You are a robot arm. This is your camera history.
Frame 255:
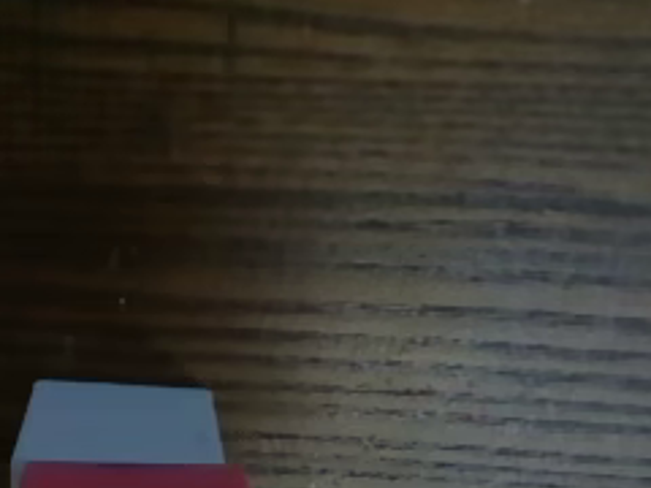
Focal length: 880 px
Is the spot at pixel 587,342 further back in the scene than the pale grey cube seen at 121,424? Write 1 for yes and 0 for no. 1
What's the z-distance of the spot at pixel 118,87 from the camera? 11.6 centimeters
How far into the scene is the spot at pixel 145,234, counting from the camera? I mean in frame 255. 12.0 centimeters
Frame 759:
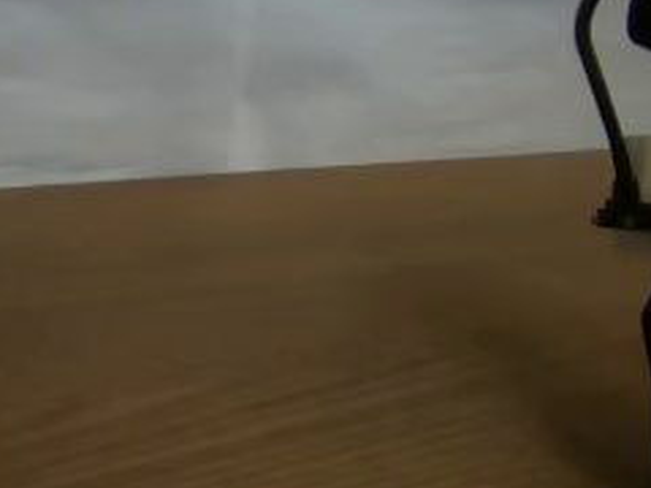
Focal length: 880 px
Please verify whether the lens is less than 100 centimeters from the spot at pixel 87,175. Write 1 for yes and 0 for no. 1
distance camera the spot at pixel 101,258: 53.6 centimeters
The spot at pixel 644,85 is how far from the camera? 83.6 centimeters
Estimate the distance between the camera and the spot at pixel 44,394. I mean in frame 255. 11.7 centimeters
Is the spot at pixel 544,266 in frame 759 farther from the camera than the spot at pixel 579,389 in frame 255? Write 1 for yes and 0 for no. 1
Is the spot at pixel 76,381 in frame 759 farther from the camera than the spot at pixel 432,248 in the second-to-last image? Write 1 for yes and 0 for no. 1
